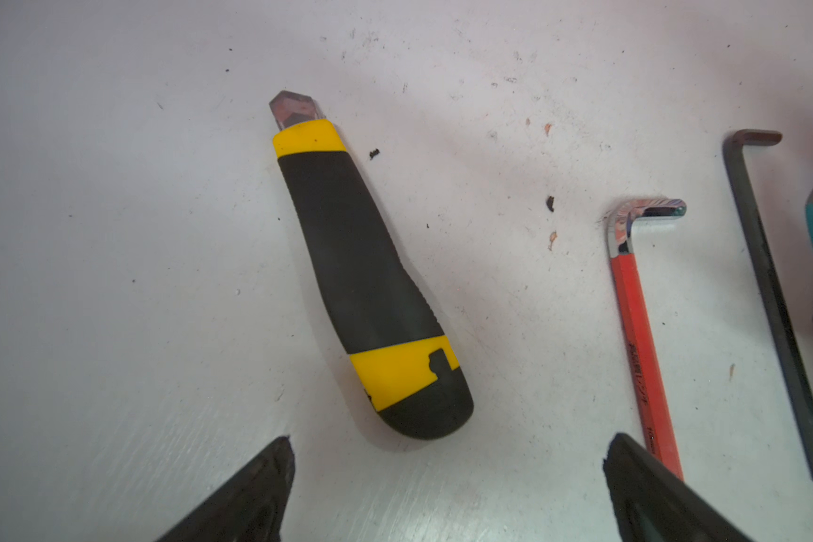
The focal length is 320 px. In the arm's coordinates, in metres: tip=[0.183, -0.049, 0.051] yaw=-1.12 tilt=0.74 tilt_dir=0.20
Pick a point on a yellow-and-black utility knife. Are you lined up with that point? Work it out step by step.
Yellow-and-black utility knife: at (369, 273)
Going straight down, the gripper lands at: (427, 437)
Error right in the image: about -0.024 m
Error up in the image: about 0.060 m
Image right, in the arm's axes = (cos(yaw), sin(yaw)) = (cos(-1.12), sin(-1.12)) = (0.436, -0.900)
Image up, in the arm's axes = (-sin(yaw), cos(yaw)) = (0.900, 0.436)
Move = error right * image right + error up * image up = -0.024 * (0.436, -0.900) + 0.060 * (0.900, 0.436) = (0.044, 0.048) m
Target = tip + move = (0.183, -0.049) + (0.044, 0.048) = (0.227, -0.001) m
Length of the move = sqrt(0.044^2 + 0.048^2) = 0.065 m
Lined up (within 0.02 m)? 0.065 >= 0.02, so no
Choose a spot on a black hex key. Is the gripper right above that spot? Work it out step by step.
Black hex key: at (774, 302)
Going straight down, the gripper lands at: (427, 437)
Error right in the image: about 0.203 m
Error up in the image: about 0.056 m
Image right, in the arm's axes = (cos(yaw), sin(yaw)) = (cos(-1.12), sin(-1.12)) = (0.436, -0.900)
Image up, in the arm's axes = (-sin(yaw), cos(yaw)) = (0.900, 0.436)
Move = error right * image right + error up * image up = 0.203 * (0.436, -0.900) + 0.056 * (0.900, 0.436) = (0.139, -0.158) m
Target = tip + move = (0.183, -0.049) + (0.139, -0.158) = (0.322, -0.207) m
Length of the move = sqrt(0.139^2 + (-0.158)^2) = 0.210 m
Lined up (within 0.02 m)? 0.210 >= 0.02, so no
